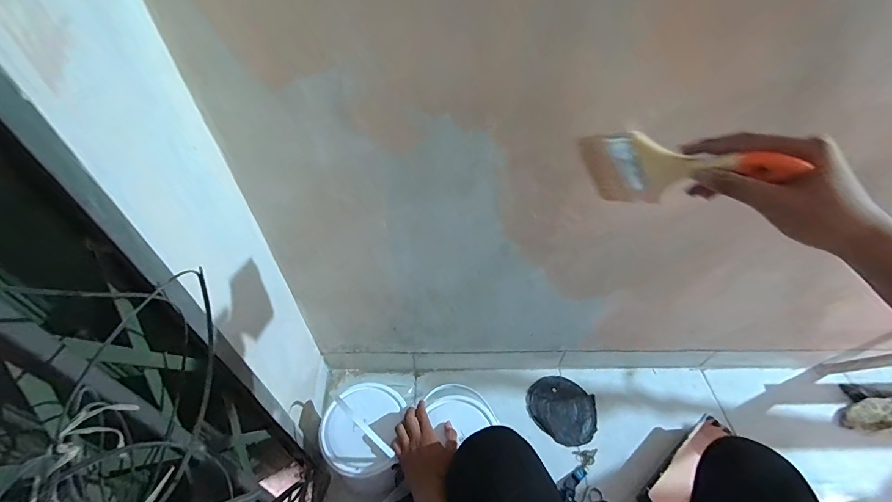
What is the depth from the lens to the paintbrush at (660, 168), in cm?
40.0
